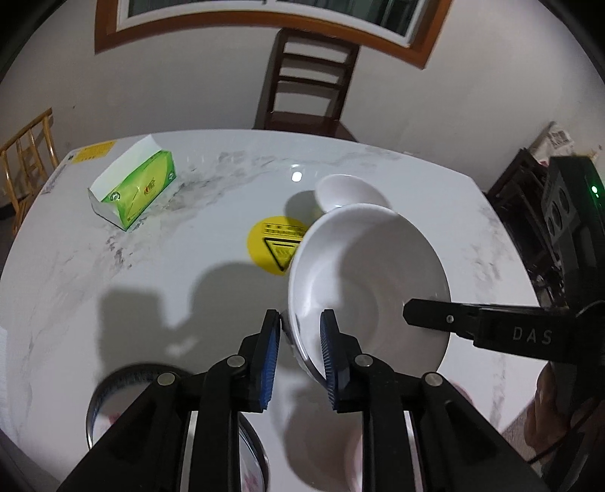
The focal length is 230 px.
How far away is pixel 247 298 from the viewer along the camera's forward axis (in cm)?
26.2

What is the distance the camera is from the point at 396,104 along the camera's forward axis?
0.940m

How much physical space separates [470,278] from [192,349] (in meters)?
0.468

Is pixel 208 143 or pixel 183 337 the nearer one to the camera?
pixel 183 337

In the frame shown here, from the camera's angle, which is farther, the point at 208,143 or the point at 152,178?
the point at 208,143

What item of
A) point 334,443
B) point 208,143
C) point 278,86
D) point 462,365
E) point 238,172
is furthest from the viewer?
point 278,86

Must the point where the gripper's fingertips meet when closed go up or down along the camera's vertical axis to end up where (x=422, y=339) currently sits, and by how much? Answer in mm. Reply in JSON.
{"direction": "down", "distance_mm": 22}

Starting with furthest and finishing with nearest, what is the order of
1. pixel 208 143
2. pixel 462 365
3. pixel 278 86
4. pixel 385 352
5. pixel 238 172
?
1. pixel 278 86
2. pixel 208 143
3. pixel 238 172
4. pixel 462 365
5. pixel 385 352

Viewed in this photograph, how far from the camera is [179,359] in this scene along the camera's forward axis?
20.6 centimetres

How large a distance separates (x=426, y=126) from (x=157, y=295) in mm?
1474

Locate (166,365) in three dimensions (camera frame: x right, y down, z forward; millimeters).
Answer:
(-130, 104, 179)

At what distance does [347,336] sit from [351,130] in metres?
1.204

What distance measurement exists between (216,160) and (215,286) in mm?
256

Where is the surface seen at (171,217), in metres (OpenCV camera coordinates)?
(-0.192, -0.059, 0.301)

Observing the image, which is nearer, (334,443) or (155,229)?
(334,443)

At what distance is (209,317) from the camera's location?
0.785 feet

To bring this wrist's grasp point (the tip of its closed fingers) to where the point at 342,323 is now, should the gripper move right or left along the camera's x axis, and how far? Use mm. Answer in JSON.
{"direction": "right", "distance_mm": 30}

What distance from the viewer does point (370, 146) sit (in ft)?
1.771

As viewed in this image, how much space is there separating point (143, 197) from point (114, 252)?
0.297ft

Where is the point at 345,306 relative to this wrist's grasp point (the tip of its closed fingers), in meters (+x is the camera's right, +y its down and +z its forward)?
(0.033, 0.002, 0.037)

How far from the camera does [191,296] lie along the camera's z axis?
0.248 meters

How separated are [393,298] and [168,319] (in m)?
0.231

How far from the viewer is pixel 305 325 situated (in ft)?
0.494

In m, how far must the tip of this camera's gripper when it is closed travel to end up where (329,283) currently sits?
0.043

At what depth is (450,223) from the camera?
1.428 feet

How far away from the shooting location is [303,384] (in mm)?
220

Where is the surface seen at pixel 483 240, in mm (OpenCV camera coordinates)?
(446, -40, 442)
